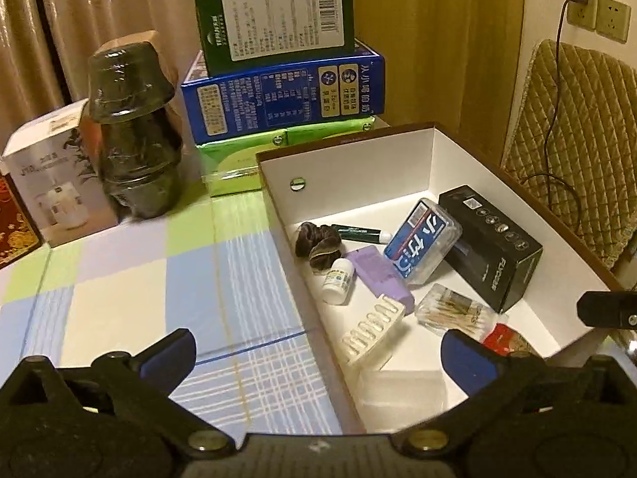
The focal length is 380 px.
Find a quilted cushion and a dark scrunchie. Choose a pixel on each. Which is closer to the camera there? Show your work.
Quilted cushion: at (619, 128), depth ≈ 56.7 cm
Dark scrunchie: at (316, 244), depth ≈ 43.9 cm
Depths: 43.9 < 56.7
Closer to the camera: dark scrunchie
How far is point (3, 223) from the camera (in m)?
0.438
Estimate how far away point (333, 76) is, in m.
0.480
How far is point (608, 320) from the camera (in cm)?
14.6
